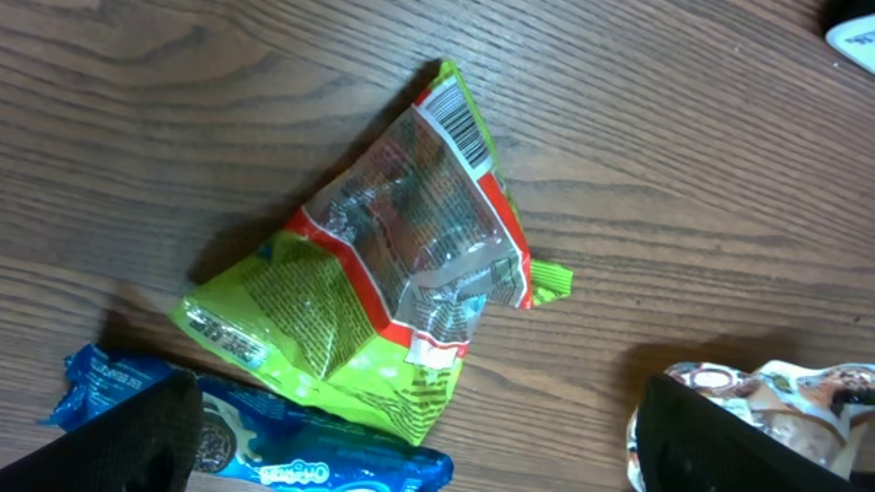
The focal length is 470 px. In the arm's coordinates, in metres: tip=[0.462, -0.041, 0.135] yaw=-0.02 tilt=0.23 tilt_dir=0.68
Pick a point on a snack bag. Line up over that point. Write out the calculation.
Snack bag: pixel (341, 312)
Going straight down, the gripper lands at: (365, 232)
Offset right in the picture ≈ -0.011 m
Offset up in the picture ≈ -0.033 m
Picture right, in the arm's axes = (cos(yaw), sin(yaw)) = (cos(-0.02), sin(-0.02)) = (1.000, -0.020)
Picture up, in the arm's axes = (-sin(yaw), cos(yaw)) = (0.020, 1.000)
Move = offset right × picture right + offset up × picture up = -0.011 × (1.000, -0.020) + (-0.033) × (0.020, 1.000) = (-0.012, -0.033) m
Target = tip + move = (0.462, -0.041) + (-0.012, -0.033) = (0.450, -0.074) m
Distance to move = √((-0.012)² + (-0.033)²) = 0.035 m
Lined up to begin with (within 0.02 m)? 0.035 ≥ 0.02, so no
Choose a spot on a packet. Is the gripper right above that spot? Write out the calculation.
Packet: pixel (276, 443)
Going straight down, the gripper lands at: (365, 232)
Offset right in the picture ≈ -0.045 m
Offset up in the picture ≈ -0.104 m
Picture right, in the arm's axes = (cos(yaw), sin(yaw)) = (cos(-0.02), sin(-0.02)) = (1.000, -0.020)
Picture up, in the arm's axes = (-sin(yaw), cos(yaw)) = (0.020, 1.000)
Move = offset right × picture right + offset up × picture up = -0.045 × (1.000, -0.020) + (-0.104) × (0.020, 1.000) = (-0.047, -0.103) m
Target = tip + move = (0.462, -0.041) + (-0.047, -0.103) = (0.415, -0.144) m
Distance to move = √((-0.047)² + (-0.103)²) = 0.113 m
Lined up (within 0.02 m)? 0.113 ≥ 0.02, so no
